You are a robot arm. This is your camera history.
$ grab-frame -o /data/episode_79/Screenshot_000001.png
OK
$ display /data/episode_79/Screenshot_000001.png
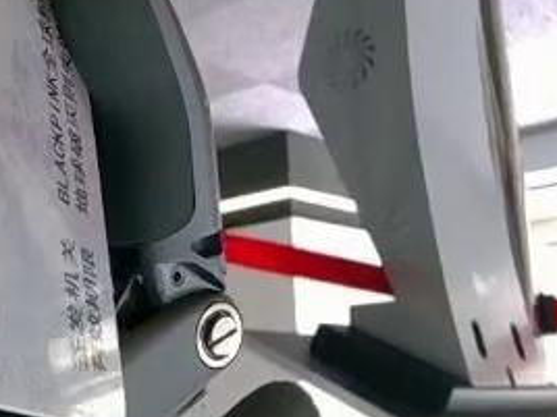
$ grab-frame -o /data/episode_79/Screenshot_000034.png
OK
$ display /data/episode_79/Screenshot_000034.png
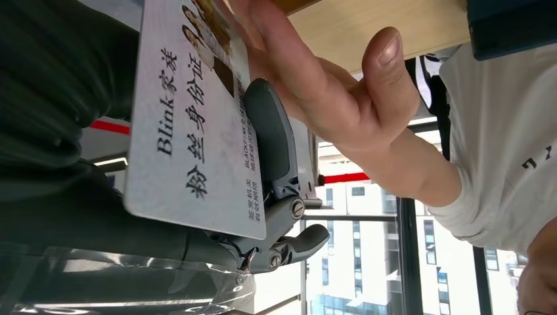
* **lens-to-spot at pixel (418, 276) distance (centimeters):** 292.7
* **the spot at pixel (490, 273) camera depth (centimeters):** 274.1
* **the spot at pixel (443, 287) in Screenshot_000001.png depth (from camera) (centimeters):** 113.8
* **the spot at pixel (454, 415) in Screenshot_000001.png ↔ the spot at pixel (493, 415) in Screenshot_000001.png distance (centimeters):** 8.7
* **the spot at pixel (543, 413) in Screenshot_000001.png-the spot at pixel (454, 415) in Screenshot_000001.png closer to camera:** spot at pixel (454, 415) in Screenshot_000001.png
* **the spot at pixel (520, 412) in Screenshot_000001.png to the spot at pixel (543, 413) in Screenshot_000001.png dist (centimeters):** 6.9
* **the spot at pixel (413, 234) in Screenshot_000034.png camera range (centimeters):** 300.6
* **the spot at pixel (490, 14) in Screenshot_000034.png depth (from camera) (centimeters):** 34.7
